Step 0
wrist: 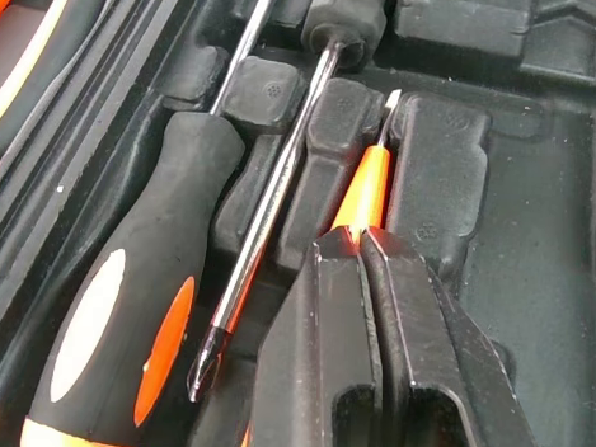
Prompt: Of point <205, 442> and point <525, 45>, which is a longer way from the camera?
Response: point <525, 45>

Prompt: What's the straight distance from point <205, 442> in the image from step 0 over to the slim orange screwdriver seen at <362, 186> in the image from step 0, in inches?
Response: 2.4 inches

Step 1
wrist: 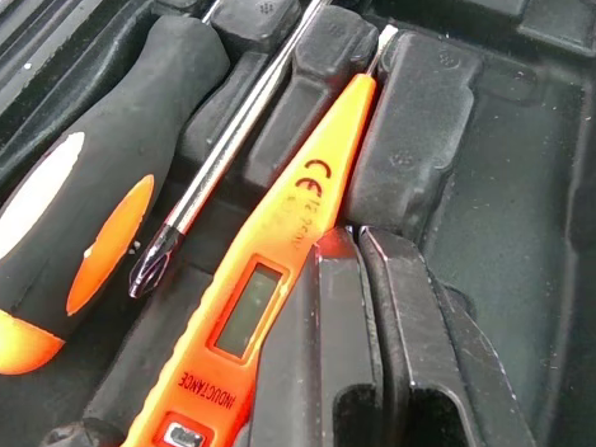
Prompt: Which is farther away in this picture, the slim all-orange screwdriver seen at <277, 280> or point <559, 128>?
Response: point <559, 128>

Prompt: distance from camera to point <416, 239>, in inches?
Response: 4.0 inches

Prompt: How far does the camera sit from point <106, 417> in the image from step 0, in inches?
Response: 3.6 inches

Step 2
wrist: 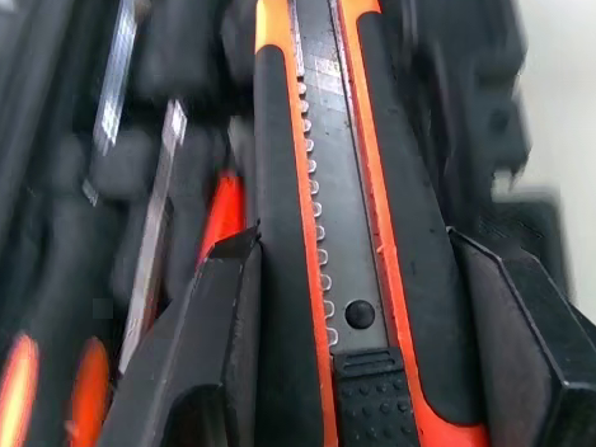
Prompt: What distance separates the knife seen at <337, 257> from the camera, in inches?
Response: 3.5 inches

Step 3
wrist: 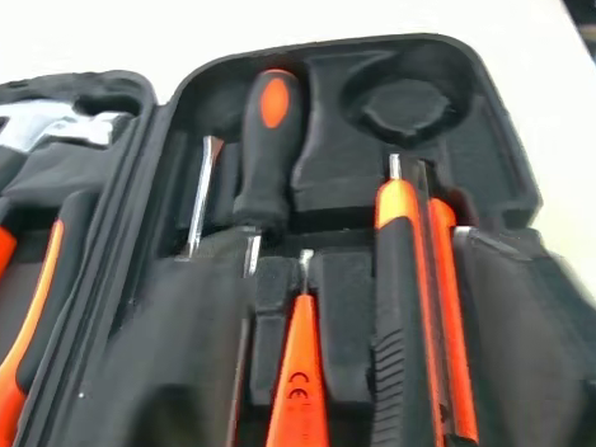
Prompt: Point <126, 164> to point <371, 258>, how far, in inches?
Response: 4.4 inches

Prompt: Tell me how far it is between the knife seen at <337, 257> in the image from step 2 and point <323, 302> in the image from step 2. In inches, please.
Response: 0.4 inches

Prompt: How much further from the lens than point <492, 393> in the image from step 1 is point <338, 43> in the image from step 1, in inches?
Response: 2.0 inches

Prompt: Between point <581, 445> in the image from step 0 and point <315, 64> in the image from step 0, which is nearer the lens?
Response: point <581, 445> in the image from step 0

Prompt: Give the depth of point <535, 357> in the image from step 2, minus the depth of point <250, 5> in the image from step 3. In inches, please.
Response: -10.4 inches

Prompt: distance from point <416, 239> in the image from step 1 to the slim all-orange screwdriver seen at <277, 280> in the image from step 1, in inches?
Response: 1.2 inches

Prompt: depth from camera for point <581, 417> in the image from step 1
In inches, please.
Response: 3.4 inches

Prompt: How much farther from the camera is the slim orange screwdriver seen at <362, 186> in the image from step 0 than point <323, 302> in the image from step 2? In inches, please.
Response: 1.1 inches

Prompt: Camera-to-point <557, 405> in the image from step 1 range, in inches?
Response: 3.7 inches

